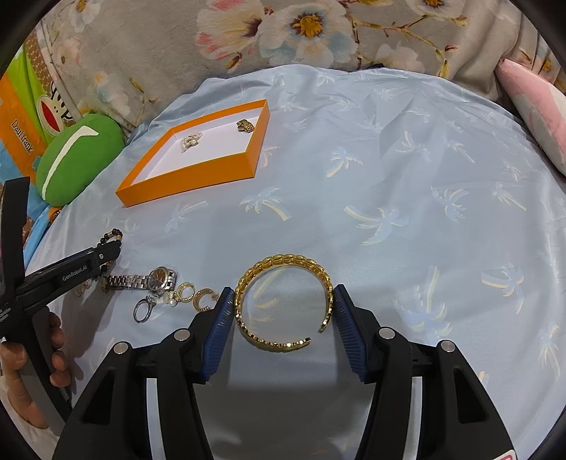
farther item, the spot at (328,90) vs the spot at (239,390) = spot at (328,90)
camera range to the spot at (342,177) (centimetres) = 19.8
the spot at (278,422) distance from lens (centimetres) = 8.5
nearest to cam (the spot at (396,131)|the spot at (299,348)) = spot at (299,348)
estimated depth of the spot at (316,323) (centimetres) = 11.8
